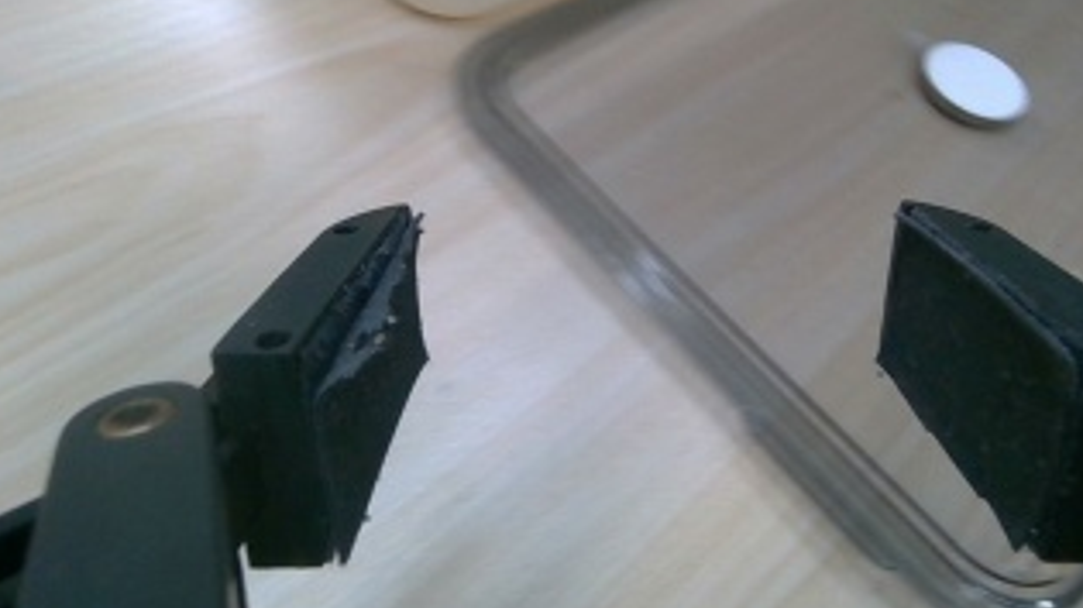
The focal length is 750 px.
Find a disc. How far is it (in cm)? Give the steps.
Location: (974, 84)
Edge pixels: (920, 52), (1020, 118)
Apparent size = sqrt((1020 - 920)^2 + (118 - 52)^2) = 120 px
Actual size: about 3.9 cm
Distance = focal length * actual size / apparent size = 750 * 3.9 / 120 = 24.4 cm
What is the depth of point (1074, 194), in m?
0.236
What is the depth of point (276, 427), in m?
0.067
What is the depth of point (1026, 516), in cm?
7.4
